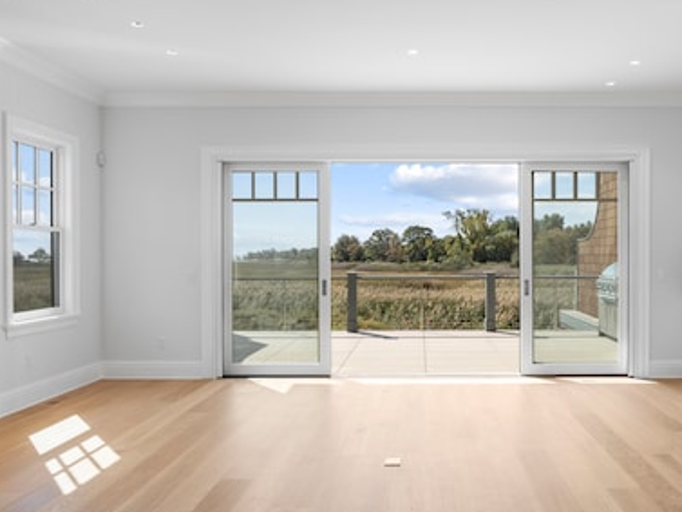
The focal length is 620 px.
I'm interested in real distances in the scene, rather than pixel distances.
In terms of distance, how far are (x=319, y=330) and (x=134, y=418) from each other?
192 centimetres

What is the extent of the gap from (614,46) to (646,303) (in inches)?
98.4

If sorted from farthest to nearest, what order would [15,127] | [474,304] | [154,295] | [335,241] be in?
[335,241] → [474,304] → [154,295] → [15,127]

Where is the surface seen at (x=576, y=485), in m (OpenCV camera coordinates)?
(1.21, 1.19, 3.05)

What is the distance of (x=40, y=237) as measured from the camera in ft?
18.5

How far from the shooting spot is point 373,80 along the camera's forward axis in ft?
17.8

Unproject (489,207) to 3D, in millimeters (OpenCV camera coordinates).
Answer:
(3121, -1020, 12657)

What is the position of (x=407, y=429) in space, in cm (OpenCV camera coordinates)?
(47, 119, 421)

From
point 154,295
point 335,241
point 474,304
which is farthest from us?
point 335,241

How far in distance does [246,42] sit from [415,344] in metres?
4.71

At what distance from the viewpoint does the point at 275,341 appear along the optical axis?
6181mm

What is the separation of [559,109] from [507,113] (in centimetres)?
51

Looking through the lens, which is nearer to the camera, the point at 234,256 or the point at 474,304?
the point at 234,256

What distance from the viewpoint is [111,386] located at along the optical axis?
19.3 feet

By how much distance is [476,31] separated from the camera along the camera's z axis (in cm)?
418

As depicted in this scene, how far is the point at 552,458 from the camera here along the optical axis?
348 centimetres

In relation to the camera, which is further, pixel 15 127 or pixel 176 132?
pixel 176 132

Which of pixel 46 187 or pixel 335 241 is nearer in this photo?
pixel 46 187

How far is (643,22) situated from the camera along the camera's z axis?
3.88 m

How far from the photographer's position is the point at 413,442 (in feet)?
12.9

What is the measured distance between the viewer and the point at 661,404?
4609 mm

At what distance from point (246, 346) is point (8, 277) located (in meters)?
2.10

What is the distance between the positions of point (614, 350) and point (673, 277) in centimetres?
90
